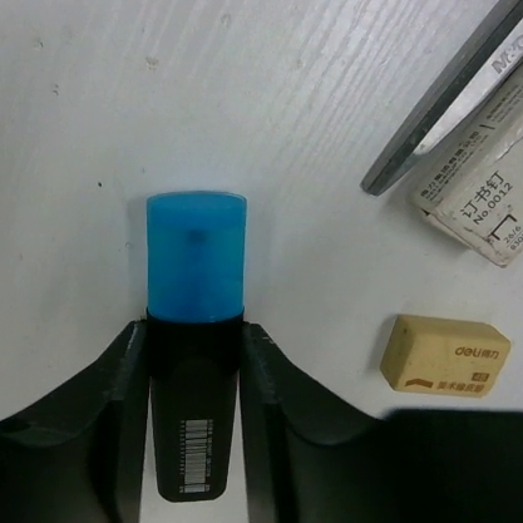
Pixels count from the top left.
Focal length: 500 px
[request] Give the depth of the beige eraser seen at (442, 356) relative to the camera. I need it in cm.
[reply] 15 centimetres
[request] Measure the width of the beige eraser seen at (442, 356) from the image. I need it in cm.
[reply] 2 centimetres
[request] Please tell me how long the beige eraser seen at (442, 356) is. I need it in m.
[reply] 0.04 metres
